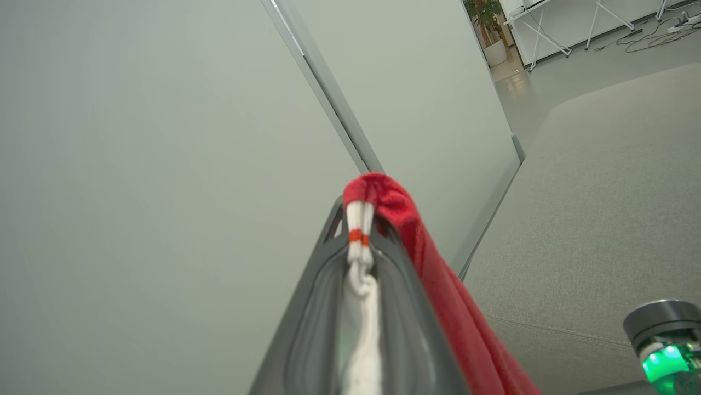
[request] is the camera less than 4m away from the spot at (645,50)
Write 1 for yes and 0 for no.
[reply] 1
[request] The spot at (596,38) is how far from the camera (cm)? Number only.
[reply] 295.4
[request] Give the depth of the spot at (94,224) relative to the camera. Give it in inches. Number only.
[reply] 14.8
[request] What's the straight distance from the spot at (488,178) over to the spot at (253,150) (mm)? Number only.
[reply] 1028
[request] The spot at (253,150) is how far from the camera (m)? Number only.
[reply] 0.550
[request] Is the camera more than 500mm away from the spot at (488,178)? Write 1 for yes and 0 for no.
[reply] 1
